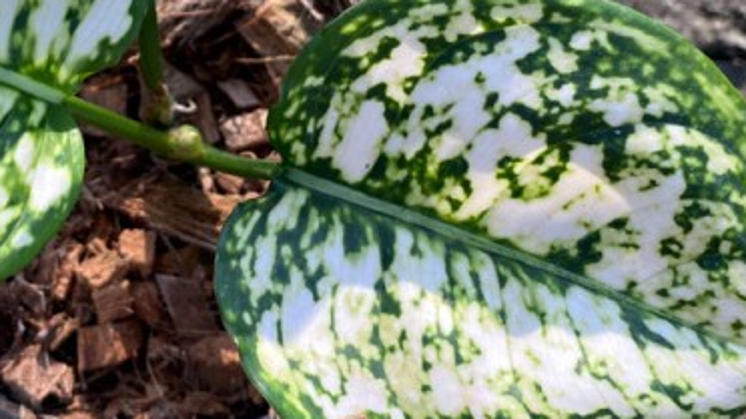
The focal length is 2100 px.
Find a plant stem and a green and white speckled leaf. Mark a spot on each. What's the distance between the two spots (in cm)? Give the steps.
Plant stem: pixel (173, 143), depth ≈ 42.3 cm
Green and white speckled leaf: pixel (506, 247), depth ≈ 38.9 cm
Offset across the image ≈ 6.4 cm
Depth offset = 42.3 − 38.9 = 3.4 cm
Total distance = √(offset across the image² + depth offset²) = √(6.4² + 3.4²) = 7.2 cm
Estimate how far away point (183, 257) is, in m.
0.486
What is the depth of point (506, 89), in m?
0.385
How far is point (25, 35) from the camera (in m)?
0.399
